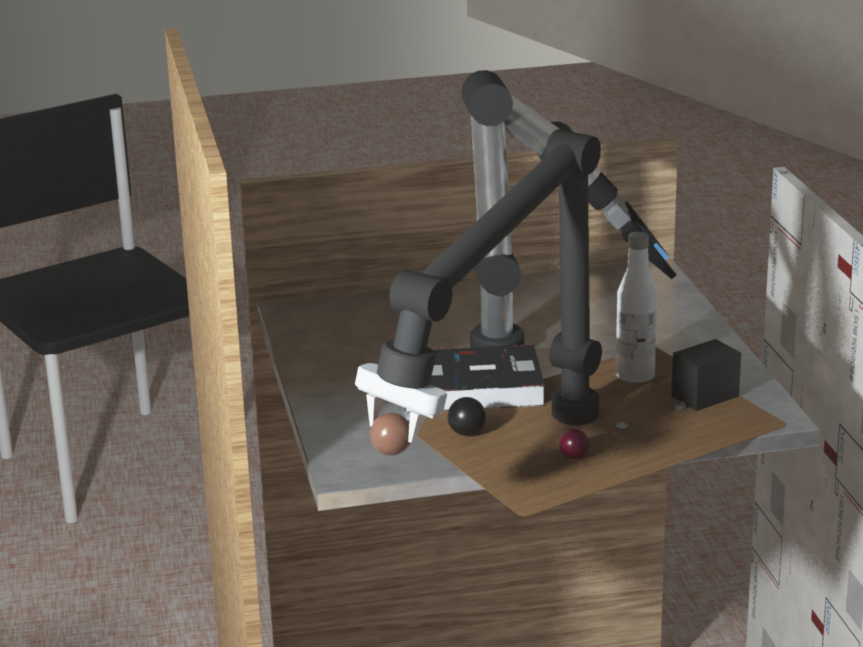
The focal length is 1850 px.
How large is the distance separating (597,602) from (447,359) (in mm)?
919

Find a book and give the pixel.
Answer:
(490,375)

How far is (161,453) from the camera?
15.006ft

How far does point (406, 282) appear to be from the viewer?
228.5cm

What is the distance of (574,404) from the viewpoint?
2710 millimetres

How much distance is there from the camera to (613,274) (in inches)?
126.90

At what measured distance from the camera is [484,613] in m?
3.54

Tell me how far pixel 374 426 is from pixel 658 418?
1.873 feet

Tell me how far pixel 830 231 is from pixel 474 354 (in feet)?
2.12

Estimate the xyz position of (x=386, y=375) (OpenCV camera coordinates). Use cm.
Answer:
(-5.6, 6.5, 230.2)

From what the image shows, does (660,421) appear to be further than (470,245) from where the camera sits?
Yes

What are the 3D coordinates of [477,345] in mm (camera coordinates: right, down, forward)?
(72, 35, 2922)

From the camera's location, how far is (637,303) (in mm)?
2789

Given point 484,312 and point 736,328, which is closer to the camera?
point 484,312

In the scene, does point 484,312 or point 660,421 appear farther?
point 484,312

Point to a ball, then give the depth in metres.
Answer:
(466, 416), 2.669 metres

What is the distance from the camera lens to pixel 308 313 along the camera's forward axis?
3.11 m

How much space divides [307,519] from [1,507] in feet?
4.15

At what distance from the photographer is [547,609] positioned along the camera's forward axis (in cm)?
356.3
